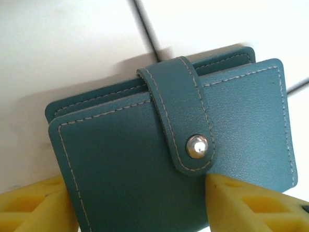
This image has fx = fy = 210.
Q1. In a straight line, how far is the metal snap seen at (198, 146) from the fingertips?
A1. 3.2 centimetres

